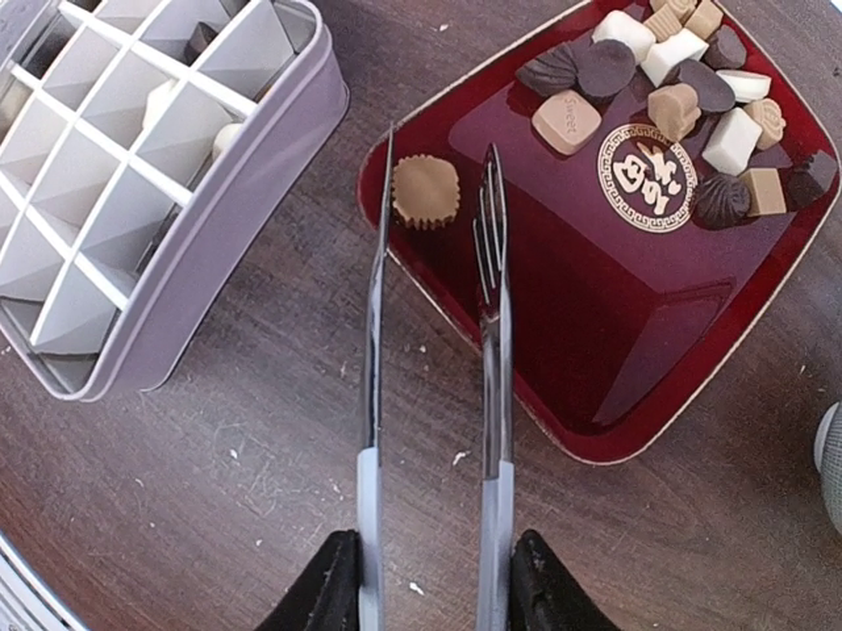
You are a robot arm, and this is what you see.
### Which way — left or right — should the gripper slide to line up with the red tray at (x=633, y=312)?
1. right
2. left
1

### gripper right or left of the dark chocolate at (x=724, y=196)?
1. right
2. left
2

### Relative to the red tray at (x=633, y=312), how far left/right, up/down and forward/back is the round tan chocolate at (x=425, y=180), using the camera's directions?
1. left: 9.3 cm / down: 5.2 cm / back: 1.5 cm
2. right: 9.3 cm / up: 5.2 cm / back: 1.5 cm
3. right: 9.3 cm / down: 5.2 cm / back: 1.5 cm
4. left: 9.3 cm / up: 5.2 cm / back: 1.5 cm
4

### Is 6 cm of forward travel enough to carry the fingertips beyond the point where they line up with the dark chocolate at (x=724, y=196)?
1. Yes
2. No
2

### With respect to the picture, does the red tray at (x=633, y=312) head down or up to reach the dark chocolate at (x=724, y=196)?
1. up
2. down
1

